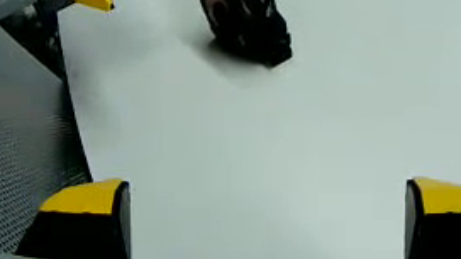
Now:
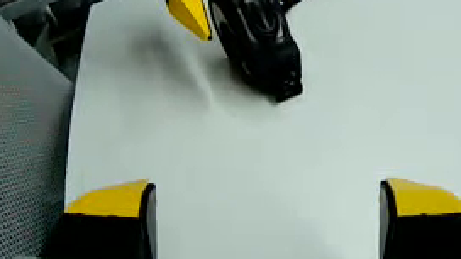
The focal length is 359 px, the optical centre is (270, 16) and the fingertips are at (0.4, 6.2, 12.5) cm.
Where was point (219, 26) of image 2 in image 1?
[212, 6]
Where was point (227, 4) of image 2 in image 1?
out of view
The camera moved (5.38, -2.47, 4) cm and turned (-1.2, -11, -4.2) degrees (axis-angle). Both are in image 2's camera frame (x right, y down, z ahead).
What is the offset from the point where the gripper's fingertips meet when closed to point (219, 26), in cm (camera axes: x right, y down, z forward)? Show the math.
In image 1: (212, 6)
Lens distortion: small
Without the rotation = (212, 6) rotated by (1.2, 11, 4.2) degrees = (282, -3)
Parallax in x = 282 - 219 = 63 px
Pixels from centre = 282 - 270 = 12 px
Depth = (focal length * move right - pixels from centre * move ahead) / parallax = (359 * 5.38 - 12 * 4) / 63 = (1931.42 - 48) / 63 = 1883.42 / 63 = 29.9 cm
Right of the camera = (x - centre x) * depth / focal length = (219 - 270) * 29.9 / 359 = -4.2 cm
Down from the camera = (y - centre y) * depth / focal length = (26 - 16) * 29.9 / 359 = 0.8 cm
From the fingertips = (right, down, depth) - fingertips = (-4.2, 0.8, 29.9) - (0.4, 6.2, 12.5) = (-4.6, -5.4, 17.4) cm
Between the fingers? no
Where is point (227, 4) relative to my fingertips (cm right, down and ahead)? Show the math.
In image 1: out of view, so can't triangulate
Depth by eye ~ 27.3 cm
Right of the camera = (x - centre x) * depth / focal length = (227 - 270) * 27.3 / 359 = -3.3 cm
Down from the camera = (y - centre y) * depth / focal length = (4 - 16) * 27.3 / 359 = -0.9 cm
From the fingertips = (right, down, depth) - fingertips = (-3.3, -0.9, 27.3) - (0.4, 6.2, 12.5) = (-3.7, -7.1, 14.8) cm
Between the fingers? no
